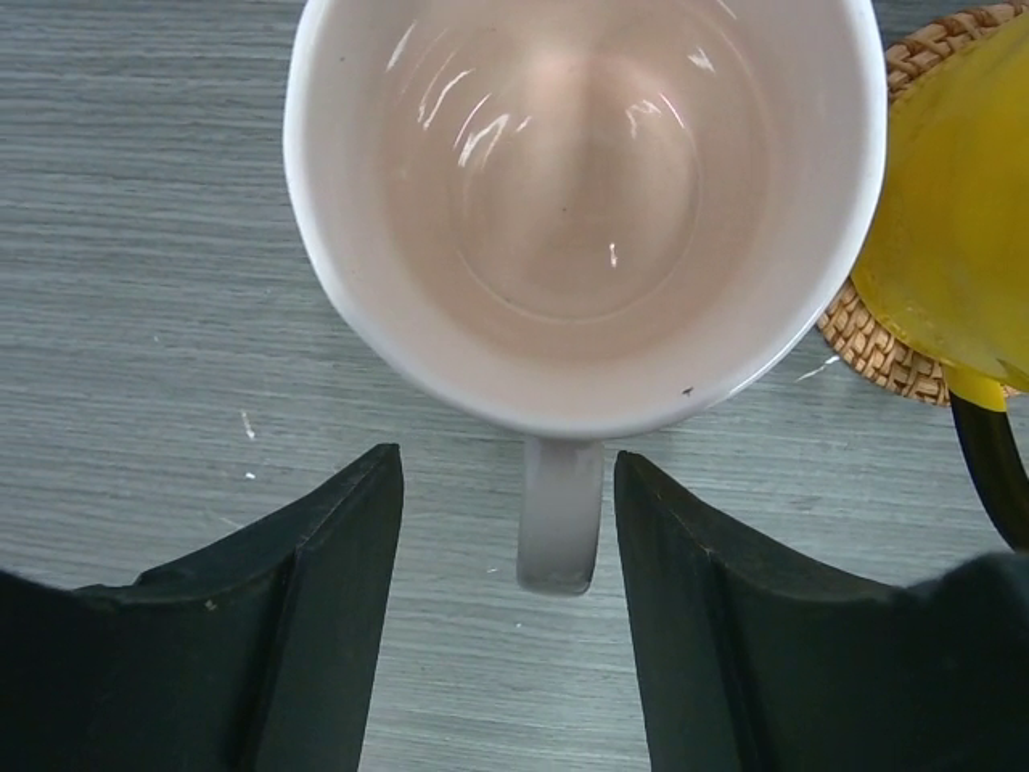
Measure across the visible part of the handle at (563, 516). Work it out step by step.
Real size ≈ 1.5 cm
Endpoints: (521, 514), (599, 519)
Apparent size = √((599 − 521)² + (519 − 514)²) = 78 px
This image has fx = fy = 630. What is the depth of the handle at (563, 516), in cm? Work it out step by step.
Depth = focal length × real size / apparent size = 630 × 1.5 / 78 = 12.1 cm
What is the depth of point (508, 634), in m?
0.215
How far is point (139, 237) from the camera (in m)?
0.197
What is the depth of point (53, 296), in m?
0.203
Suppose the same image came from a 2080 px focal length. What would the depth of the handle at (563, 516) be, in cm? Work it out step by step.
Depth = focal length × real size / apparent size = 2080 × 1.5 / 78 = 40.0 cm
